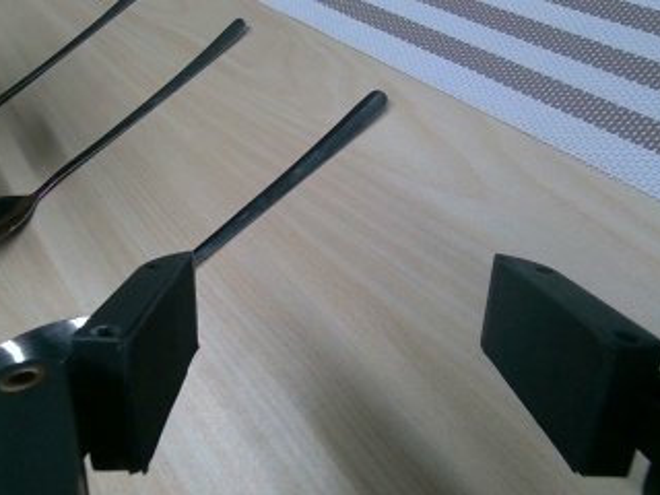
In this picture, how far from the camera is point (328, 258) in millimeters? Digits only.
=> 153
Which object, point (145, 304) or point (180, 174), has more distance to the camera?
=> point (180, 174)
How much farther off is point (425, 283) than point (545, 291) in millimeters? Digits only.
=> 61
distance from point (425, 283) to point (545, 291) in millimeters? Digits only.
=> 61
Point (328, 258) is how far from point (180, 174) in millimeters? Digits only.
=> 80
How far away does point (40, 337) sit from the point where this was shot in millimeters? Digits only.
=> 147
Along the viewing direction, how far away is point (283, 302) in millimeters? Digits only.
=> 149
